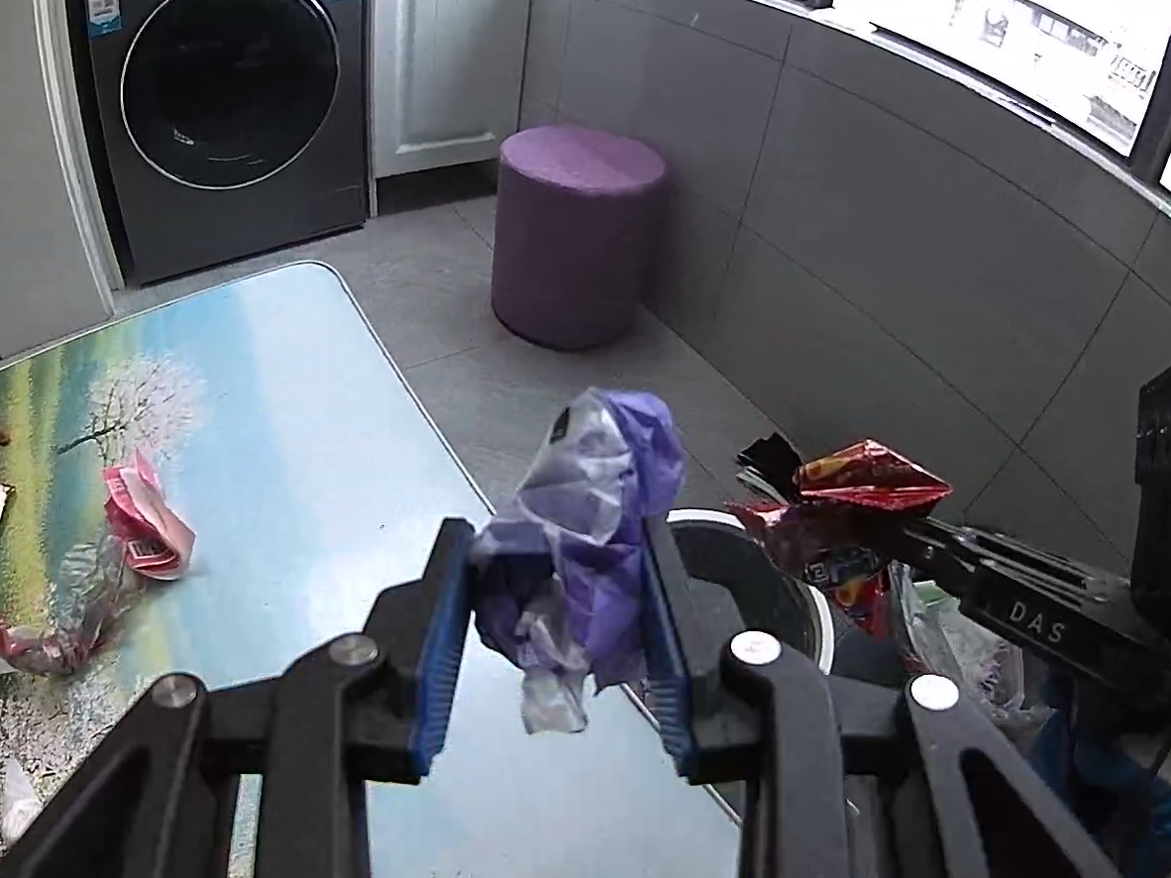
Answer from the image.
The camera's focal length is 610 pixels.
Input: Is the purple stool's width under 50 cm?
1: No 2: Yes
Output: 2
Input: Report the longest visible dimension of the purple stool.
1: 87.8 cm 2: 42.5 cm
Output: 2
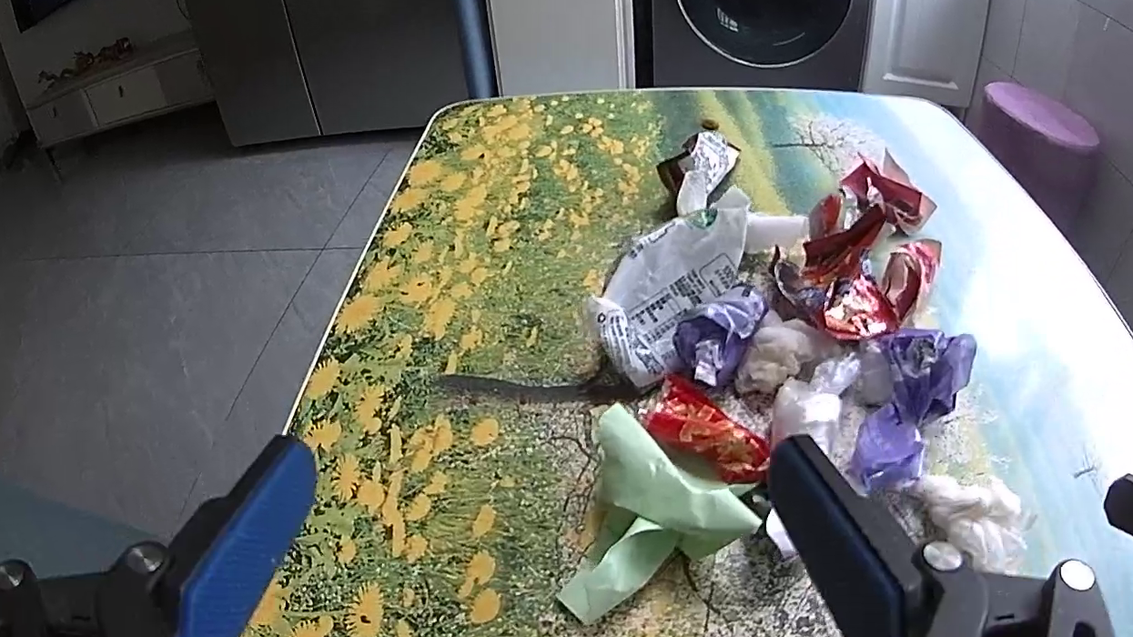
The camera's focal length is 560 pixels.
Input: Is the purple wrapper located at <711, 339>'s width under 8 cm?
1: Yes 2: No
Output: 1
